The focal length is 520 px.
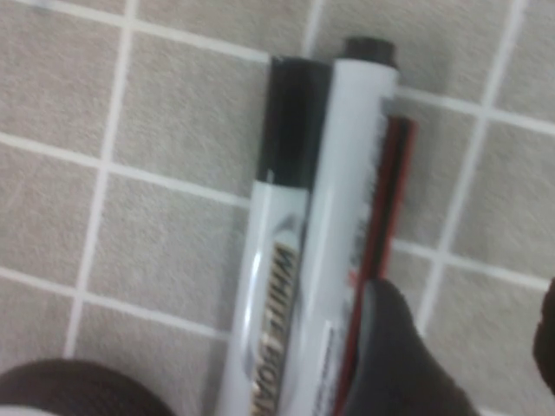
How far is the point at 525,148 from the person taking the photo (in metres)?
0.148

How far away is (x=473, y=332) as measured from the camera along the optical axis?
0.156m

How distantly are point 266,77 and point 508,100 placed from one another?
6.9 cm

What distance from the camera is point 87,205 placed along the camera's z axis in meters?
0.169

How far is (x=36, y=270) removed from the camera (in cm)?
17.4

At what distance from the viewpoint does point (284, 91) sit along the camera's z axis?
141 mm

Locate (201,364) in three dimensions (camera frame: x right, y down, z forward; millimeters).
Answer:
(-22, 48, 169)

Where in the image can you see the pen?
(389, 195)

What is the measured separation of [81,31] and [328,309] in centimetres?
11.2

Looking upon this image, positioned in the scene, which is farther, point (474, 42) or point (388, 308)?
point (474, 42)

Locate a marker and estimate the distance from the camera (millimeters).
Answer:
(334, 199), 141 millimeters

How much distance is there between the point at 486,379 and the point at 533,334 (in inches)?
0.75

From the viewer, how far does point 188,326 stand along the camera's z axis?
0.554 ft

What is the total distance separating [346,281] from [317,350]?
0.069 feet

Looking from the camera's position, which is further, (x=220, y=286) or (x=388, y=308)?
(x=220, y=286)

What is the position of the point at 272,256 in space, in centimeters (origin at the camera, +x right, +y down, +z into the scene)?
(0.1, 1.2, 14.6)

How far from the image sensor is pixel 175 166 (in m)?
0.163

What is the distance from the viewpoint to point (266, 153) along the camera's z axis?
144mm
